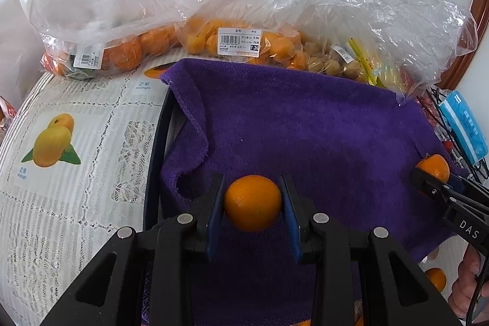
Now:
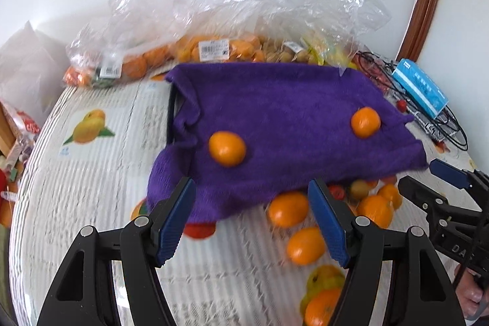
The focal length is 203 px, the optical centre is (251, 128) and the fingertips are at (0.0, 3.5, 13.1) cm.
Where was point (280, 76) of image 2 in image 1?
[328, 95]
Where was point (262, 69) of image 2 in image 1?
[306, 82]
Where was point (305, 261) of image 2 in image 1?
out of view
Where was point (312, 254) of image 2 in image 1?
out of view
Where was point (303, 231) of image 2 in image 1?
out of view
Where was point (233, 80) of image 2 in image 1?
[264, 92]
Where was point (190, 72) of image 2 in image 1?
[199, 73]
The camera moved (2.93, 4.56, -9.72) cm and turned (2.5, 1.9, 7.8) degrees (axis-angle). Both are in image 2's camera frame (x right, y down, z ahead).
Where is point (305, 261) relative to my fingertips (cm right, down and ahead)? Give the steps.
In image 1: out of view, so can't triangulate
Depth by eye ≈ 13.2 cm
Right of the camera ≈ 4.3 cm
Down from the camera ≈ 10.6 cm
From the fingertips = (right, down, depth) − fingertips = (4.3, 10.6, 13.2) − (0.0, 3.5, 13.1) = (4.3, 7.1, 0.1) cm
If I closed now, would that point be between the fingertips? no
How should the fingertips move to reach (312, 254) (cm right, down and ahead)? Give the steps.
In image 1: out of view, so can't triangulate
Depth by eye ≈ 13.1 cm
Right of the camera ≈ 4.7 cm
Down from the camera ≈ 9.8 cm
From the fingertips = (right, down, depth) − fingertips = (4.7, 9.8, 13.1) − (0.0, 3.5, 13.1) = (4.7, 6.3, 0.0) cm
If I closed now, would that point be between the fingertips? no
